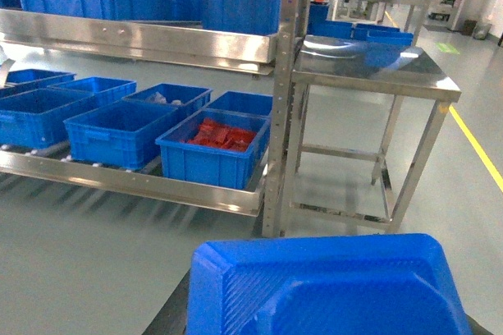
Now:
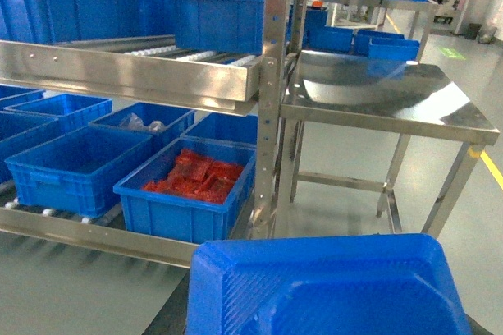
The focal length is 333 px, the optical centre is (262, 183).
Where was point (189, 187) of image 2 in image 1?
[214, 145]
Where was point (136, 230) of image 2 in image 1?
[172, 176]
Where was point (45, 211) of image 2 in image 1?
[94, 164]
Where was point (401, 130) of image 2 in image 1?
[386, 90]
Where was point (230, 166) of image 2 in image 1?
[246, 132]
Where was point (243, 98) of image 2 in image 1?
[265, 60]
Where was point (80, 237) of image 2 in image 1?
[125, 184]
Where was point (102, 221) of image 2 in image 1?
[143, 171]
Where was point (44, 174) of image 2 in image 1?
[96, 132]
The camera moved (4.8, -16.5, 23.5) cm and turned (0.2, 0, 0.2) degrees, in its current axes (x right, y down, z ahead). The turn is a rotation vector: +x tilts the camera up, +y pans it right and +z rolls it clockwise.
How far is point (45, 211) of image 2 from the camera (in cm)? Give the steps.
Match in image 1: (94, 164)
Lens distortion: small
Without the rotation = (94, 164) rotated by (-0.2, 0, -0.2) degrees = (94, 166)
Disparity in x = 94 − 45 = 49 px
Pixels from centre = 94 − 262 = -168 px
Depth = (focal length × move right − pixels from centre × move ahead) / disparity = (333 × 4.8 − (-168) × 23.5) / 49 = (1598.4 − (-3948)) / 49 = 5546.4 / 49 = 113.2 cm
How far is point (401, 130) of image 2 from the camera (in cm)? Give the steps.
Match in image 1: (386, 90)
Lens distortion: small
Without the rotation = (386, 90) rotated by (-0.2, 0, -0.2) degrees = (386, 91)
Disparity in y = 91 − 130 = -39 px
Pixels from centre = 91 − 183 = -92 px
Depth = (focal length × move down − pixels from centre × move ahead) / disparity = (333 × (-16.5) − (-92) × 23.5) / (-39) = (-5494.5 − (-2162)) / (-39) = -3332.5 / (-39) = 85.4 cm
